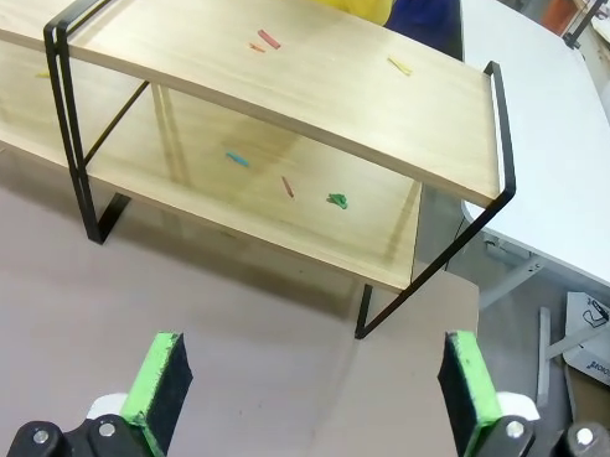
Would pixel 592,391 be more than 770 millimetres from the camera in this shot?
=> yes
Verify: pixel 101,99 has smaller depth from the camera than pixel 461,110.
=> no
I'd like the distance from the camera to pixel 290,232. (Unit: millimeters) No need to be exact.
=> 500 millimetres
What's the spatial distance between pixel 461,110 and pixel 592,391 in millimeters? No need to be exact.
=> 1794 millimetres
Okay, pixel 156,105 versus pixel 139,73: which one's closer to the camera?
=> pixel 139,73
